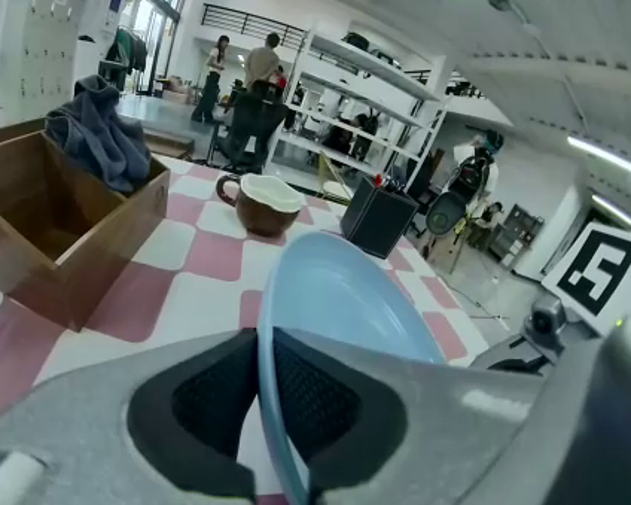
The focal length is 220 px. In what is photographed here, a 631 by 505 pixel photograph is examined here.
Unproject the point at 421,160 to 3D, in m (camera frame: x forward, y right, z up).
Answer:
(2.810, 1.452, 1.167)

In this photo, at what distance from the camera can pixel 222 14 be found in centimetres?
313.8

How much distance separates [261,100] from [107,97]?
1.81m

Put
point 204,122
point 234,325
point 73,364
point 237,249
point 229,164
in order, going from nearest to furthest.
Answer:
point 73,364 < point 234,325 < point 237,249 < point 229,164 < point 204,122

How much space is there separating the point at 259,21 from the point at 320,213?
5.96 m

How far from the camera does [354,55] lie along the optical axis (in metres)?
1.97

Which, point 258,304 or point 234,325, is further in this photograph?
point 258,304

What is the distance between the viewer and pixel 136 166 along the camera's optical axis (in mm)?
162

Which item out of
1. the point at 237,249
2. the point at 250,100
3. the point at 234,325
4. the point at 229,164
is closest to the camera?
the point at 234,325

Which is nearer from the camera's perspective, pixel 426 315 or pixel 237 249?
pixel 237 249

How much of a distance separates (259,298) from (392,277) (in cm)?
24.7

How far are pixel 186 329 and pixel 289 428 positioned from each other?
12.4 cm

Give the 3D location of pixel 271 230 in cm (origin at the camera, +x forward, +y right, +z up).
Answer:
(32.0, -6.3, 3.2)

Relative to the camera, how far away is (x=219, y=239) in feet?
0.92

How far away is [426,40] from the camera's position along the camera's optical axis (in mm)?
2299

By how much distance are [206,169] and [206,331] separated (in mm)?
401

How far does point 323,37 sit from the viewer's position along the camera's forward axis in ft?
5.61

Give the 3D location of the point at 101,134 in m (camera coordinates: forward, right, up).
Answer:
(0.127, -0.188, 0.103)

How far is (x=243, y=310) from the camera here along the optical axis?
21.2 centimetres

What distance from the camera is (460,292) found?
252.9 centimetres

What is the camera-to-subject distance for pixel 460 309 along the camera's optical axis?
1.330 feet

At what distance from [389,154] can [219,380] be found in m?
3.91

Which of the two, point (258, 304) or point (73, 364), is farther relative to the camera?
point (258, 304)
